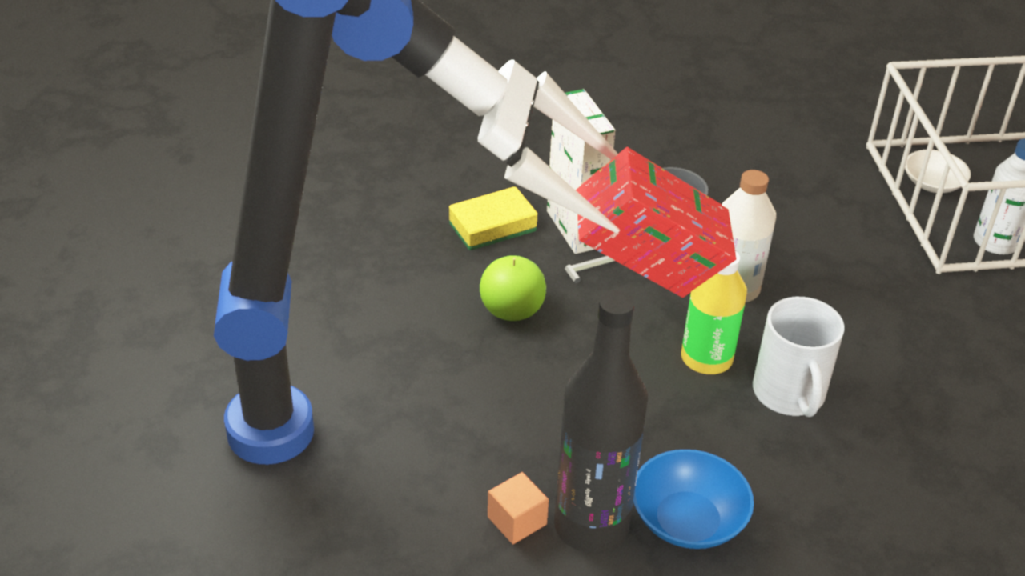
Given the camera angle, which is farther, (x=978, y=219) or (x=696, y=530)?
(x=978, y=219)

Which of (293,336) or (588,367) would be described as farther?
(293,336)

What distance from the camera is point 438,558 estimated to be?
1280 mm

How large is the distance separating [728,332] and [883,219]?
38.0cm

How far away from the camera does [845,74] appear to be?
195.0cm

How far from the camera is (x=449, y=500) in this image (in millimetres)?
1334

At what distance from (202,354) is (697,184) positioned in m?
0.62

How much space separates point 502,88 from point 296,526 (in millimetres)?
487

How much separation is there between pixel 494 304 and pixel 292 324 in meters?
0.24

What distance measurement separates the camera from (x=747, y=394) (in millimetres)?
1457

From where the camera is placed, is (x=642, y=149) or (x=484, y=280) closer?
(x=484, y=280)

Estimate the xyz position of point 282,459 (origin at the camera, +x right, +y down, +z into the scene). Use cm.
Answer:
(-23.8, 17.7, 135.7)

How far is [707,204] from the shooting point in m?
1.24

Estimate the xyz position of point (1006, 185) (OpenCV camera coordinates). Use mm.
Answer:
(578, -120, 1534)

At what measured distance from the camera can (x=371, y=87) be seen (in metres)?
1.89

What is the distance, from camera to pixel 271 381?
1307 millimetres

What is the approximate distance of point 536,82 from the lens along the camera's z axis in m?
1.20

